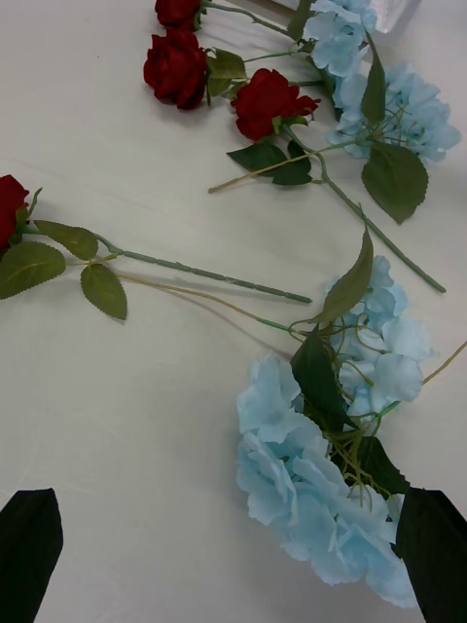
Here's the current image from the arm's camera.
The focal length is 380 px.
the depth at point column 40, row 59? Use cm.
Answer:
45.5 cm.
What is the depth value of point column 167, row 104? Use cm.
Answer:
47.3 cm.
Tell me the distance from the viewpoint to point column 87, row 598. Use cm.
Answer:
25.7 cm.
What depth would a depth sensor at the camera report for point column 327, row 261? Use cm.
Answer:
42.6 cm.
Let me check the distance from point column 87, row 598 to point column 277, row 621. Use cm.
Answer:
13.7 cm.
